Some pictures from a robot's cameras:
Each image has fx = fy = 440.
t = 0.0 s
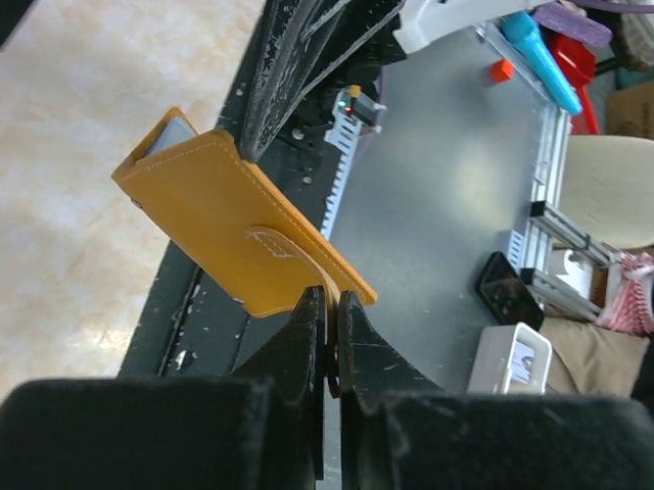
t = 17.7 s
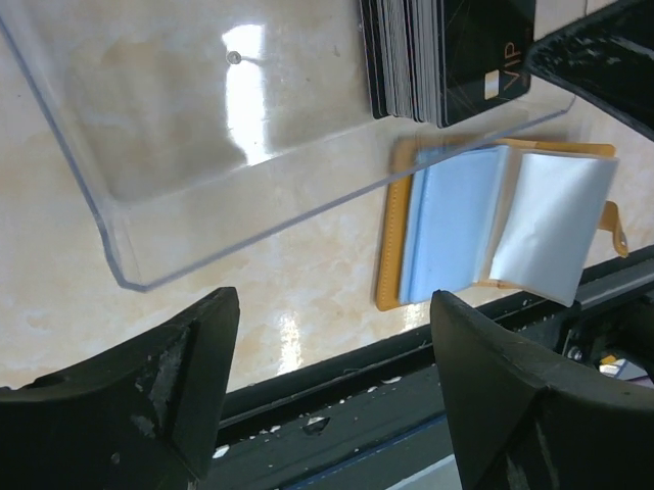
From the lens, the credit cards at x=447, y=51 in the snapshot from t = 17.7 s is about 174 millimetres away.
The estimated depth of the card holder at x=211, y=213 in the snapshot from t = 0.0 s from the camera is 177 millimetres.
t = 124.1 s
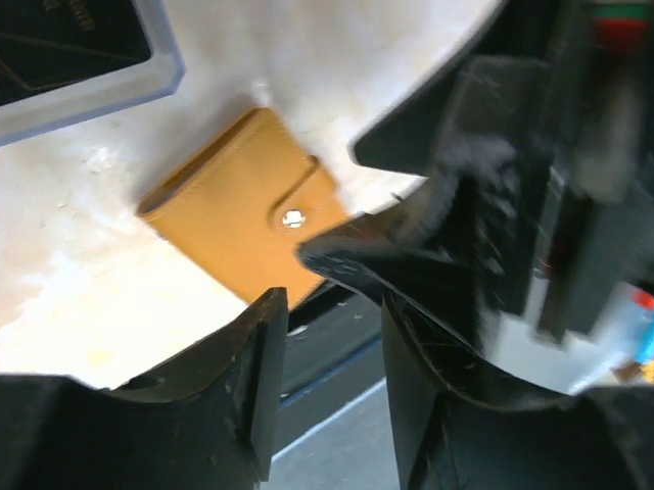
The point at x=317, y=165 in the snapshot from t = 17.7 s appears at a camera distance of 218 millimetres.
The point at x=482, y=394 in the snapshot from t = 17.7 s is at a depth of 97 millimetres.
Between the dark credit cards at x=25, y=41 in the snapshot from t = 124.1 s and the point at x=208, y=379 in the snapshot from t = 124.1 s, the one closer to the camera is the point at x=208, y=379 in the snapshot from t = 124.1 s.
